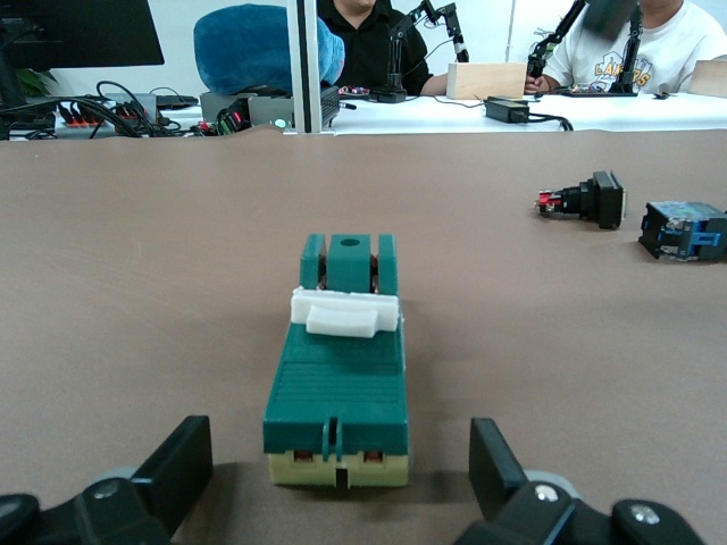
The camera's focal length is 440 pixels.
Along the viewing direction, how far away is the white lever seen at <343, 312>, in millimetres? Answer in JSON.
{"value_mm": 150}

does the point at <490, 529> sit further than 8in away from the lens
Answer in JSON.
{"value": false}

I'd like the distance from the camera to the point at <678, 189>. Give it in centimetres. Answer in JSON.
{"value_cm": 42.3}

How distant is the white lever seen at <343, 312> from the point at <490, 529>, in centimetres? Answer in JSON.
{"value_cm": 8.1}

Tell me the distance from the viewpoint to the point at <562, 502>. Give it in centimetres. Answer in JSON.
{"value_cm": 10.1}

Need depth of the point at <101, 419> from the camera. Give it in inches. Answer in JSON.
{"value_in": 6.6}

